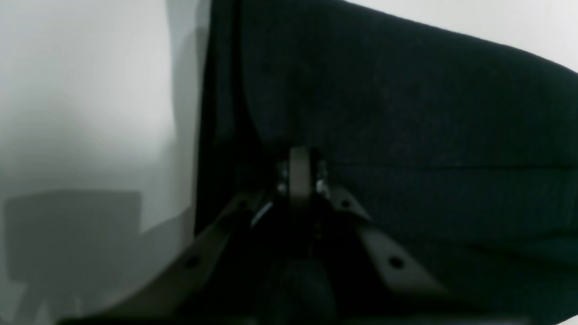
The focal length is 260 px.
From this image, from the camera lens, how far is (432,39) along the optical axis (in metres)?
0.139

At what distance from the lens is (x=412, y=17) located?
13.6 cm

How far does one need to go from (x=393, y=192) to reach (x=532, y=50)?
0.393 ft

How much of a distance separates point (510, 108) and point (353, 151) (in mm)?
104

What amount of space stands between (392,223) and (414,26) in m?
0.108

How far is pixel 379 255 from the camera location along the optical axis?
0.064 meters

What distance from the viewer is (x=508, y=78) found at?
0.497 feet

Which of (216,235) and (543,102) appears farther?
(543,102)

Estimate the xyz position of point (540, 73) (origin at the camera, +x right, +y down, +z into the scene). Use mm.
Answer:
(153, -54, 152)

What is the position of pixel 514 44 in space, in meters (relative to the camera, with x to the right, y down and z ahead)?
(0.130, -0.069, 0.145)

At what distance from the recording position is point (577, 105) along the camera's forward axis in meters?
0.157

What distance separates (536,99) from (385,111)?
108mm

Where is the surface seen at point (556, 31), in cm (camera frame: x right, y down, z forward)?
(16.0, -7.8, 14.8)

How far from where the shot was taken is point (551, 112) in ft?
0.518

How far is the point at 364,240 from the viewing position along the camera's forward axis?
0.232ft

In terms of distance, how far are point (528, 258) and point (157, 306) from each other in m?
0.214

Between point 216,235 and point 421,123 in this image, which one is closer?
point 216,235

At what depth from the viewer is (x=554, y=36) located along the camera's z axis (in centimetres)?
14.8

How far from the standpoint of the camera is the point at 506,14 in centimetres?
14.0

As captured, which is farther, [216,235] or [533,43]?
[533,43]

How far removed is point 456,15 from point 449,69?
0.029 m
